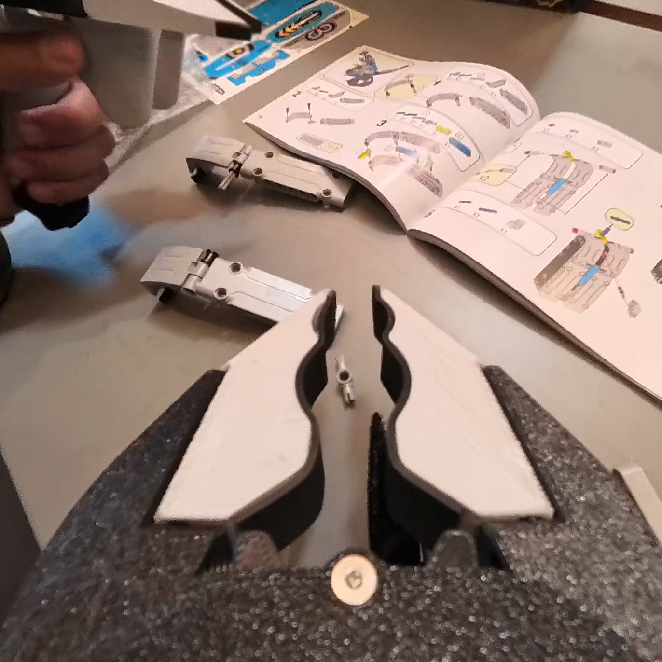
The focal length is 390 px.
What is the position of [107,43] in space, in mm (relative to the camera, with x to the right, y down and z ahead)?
(-98, -129, 182)

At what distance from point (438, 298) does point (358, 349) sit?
0.166ft

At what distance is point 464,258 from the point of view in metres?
0.20

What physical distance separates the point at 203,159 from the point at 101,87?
74 mm

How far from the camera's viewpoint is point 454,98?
24.5 centimetres

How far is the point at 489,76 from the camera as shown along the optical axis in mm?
247

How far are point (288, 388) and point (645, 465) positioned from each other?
15.2 cm

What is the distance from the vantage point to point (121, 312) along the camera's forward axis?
0.24 m

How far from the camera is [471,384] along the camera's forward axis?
8.8 centimetres

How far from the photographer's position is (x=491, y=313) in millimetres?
192

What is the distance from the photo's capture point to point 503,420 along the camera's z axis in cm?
7.8

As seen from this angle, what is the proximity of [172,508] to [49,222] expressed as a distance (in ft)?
0.84

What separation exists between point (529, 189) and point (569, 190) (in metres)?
0.02

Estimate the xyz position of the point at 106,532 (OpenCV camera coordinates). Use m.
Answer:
(-0.035, 0.032, 0.064)

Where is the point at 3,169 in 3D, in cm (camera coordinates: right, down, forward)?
(-18.0, -9.0, 23.1)

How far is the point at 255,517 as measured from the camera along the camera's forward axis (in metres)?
0.07

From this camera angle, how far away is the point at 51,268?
27.4 centimetres

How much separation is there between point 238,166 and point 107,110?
0.08 metres
